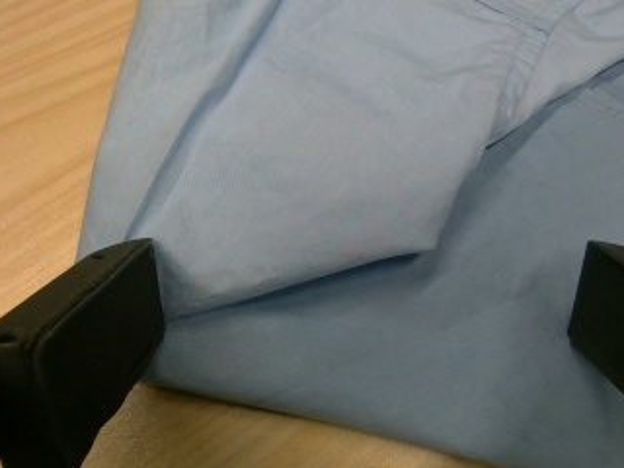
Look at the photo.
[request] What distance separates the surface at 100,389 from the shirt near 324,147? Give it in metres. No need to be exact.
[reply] 0.07
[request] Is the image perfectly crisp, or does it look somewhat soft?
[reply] The image looks somewhat soft, with little fine detail.
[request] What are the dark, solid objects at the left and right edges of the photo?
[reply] They are the black fingers of a gripper.
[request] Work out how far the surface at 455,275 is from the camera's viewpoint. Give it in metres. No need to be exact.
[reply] 0.09
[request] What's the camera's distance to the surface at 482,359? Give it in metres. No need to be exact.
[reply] 0.09
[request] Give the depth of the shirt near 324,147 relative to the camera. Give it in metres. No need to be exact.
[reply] 0.10
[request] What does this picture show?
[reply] A folded piece of light blue fabric, probably a garment, lies on a wooden surface between two black gripper fingers.
